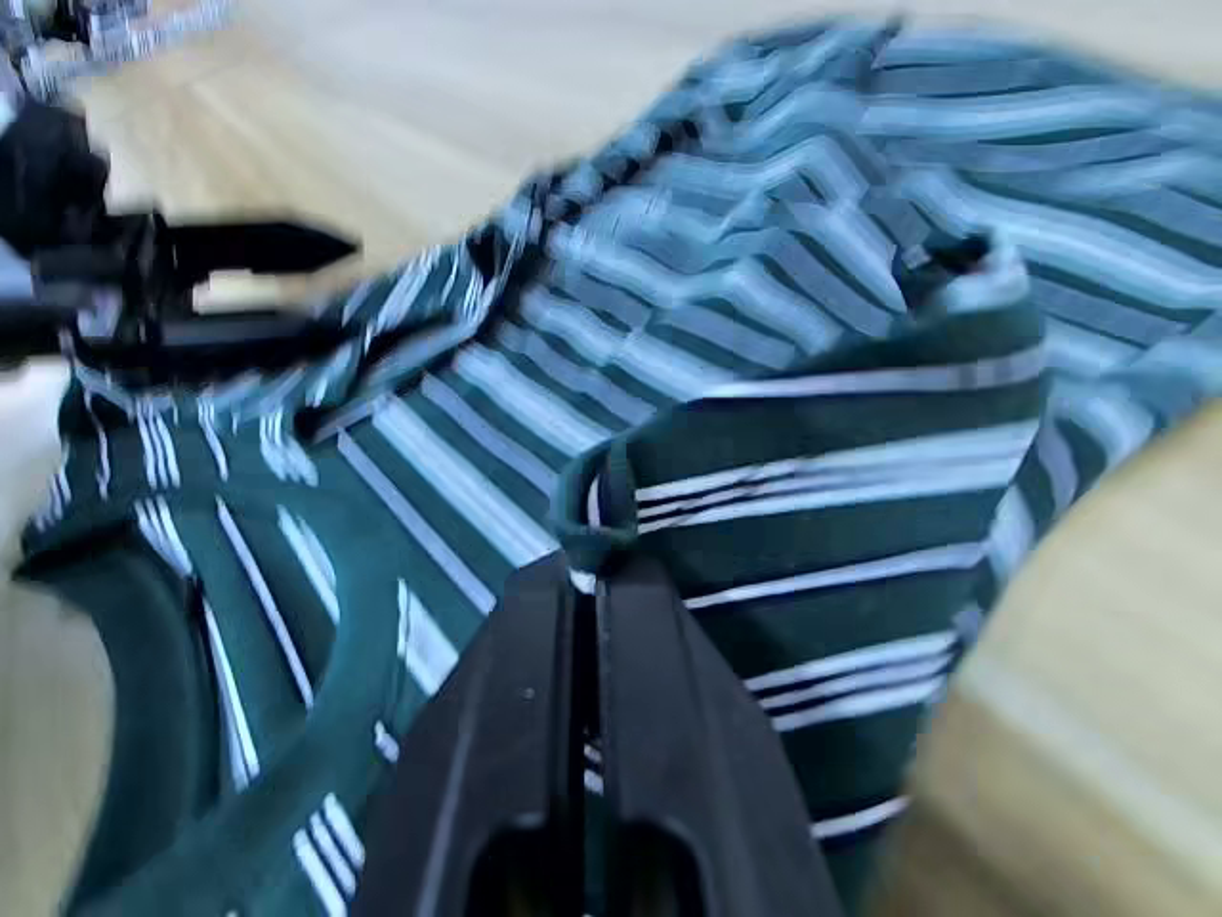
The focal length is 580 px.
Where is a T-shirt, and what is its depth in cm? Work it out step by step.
Pixel: (579, 367)
Opposite edges: (56, 477), (1125, 458)
Size in pixels = sqrt((1125 - 56)**2 + (477 - 458)**2) = 1069 px
Physical size ~ 37.7 cm
Depth = focal length * physical size / size in pixels = 580 * 37.7 / 1069 = 20.5 cm
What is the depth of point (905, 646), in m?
0.116
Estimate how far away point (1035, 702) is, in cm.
11.9
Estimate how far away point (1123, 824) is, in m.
0.105
